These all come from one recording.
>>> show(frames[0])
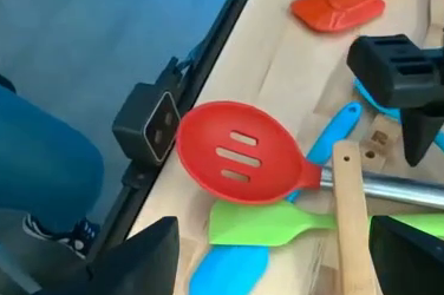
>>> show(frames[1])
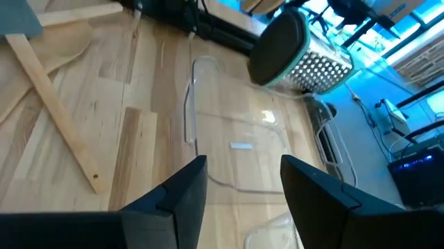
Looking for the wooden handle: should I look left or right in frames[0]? Right.
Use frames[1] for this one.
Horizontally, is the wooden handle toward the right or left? Left.
